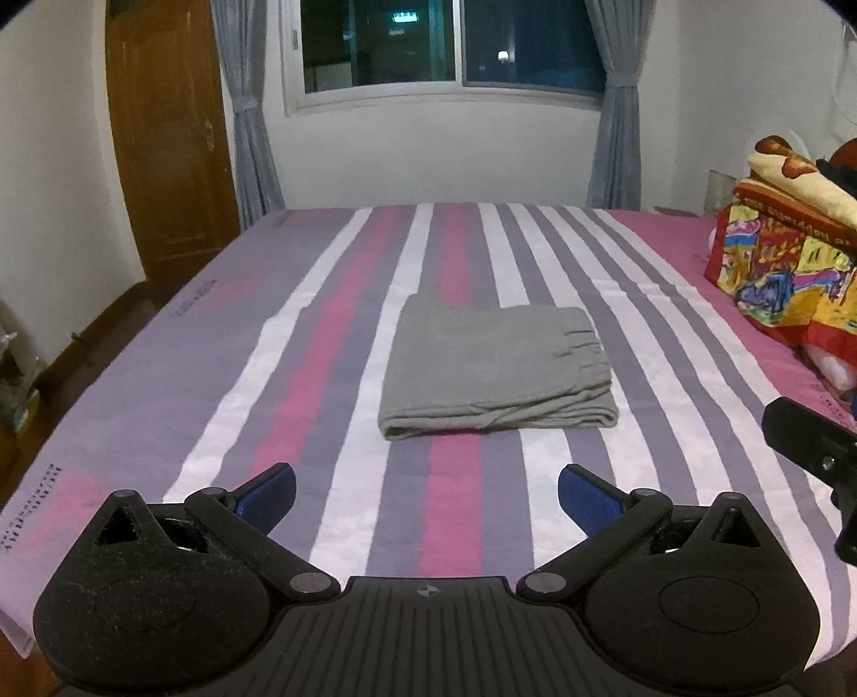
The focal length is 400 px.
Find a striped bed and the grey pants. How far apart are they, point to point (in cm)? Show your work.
Striped bed: pixel (162, 376), depth: about 56.5 cm
Grey pants: pixel (495, 368), depth: about 55.3 cm
Difference across the image: about 55.4 cm
Depth difference = 56.5 - 55.3 = 1.2 cm
Distance = sqrt(difference across the image^2 + depth difference^2) = sqrt(55.4^2 + 1.2^2) = 55.4 cm
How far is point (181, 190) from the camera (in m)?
1.662
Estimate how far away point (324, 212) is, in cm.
129.3
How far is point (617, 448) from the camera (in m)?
0.441
